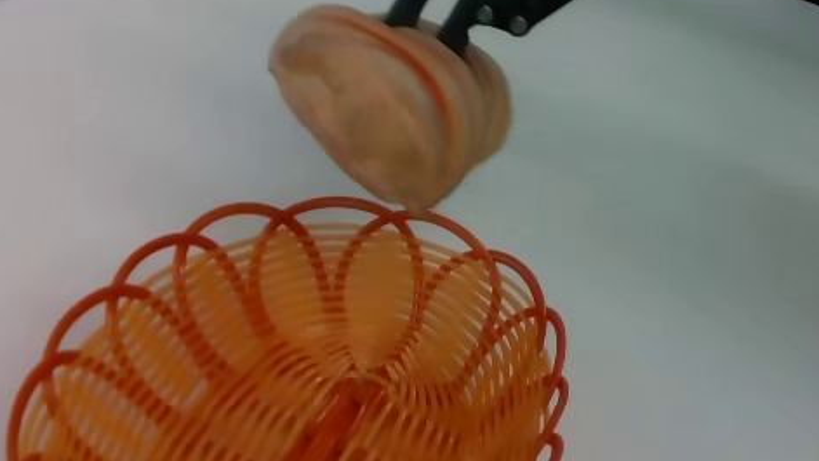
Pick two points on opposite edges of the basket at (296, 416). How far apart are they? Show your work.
True size: about 14.3 cm
Edge pixels: (23, 385), (567, 385)
Size in the image = 567 - 23 = 544 px
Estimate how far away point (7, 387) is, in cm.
31.3
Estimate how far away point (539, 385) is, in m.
0.32
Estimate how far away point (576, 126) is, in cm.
54.9
